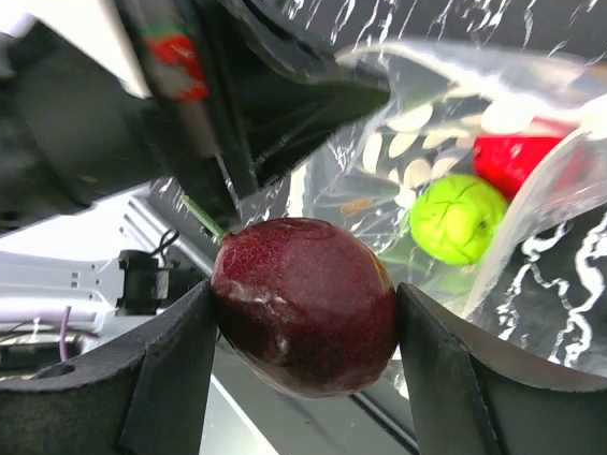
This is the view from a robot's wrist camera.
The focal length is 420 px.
1. Of the surface at 477,257 and the surface at 244,314, which is a longer way from the camera?
Options: the surface at 244,314 | the surface at 477,257
the surface at 477,257
2. Find the distance between the surface at 125,305 and the camera.
Options: 190 millimetres | 380 millimetres | 269 millimetres | 537 millimetres
537 millimetres
3. distance from camera to the surface at 6,353?
Options: 1454 millimetres | 2583 millimetres | 818 millimetres
818 millimetres
4. Which one is farther, camera-wise: the surface at 40,251 or the surface at 301,74?
Options: the surface at 40,251 | the surface at 301,74
the surface at 40,251
5. distance from the surface at 301,74 to the surface at 477,257?
Options: 400 millimetres | 210 millimetres | 110 millimetres
210 millimetres
